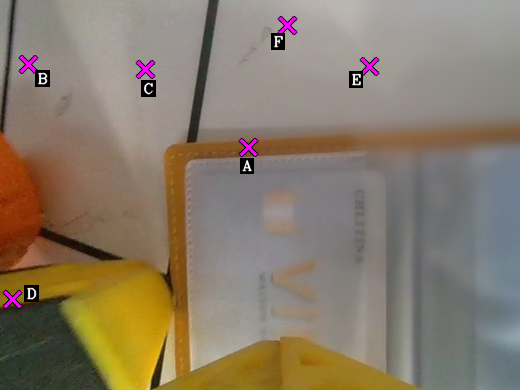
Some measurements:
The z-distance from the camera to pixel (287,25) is 124 millimetres.
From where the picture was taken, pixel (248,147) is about 127 millimetres away.
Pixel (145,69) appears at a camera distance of 149 millimetres.
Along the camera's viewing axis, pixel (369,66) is 113 millimetres out.
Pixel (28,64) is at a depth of 178 millimetres.
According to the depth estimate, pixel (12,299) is 109 millimetres from the camera.
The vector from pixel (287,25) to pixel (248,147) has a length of 36 millimetres.
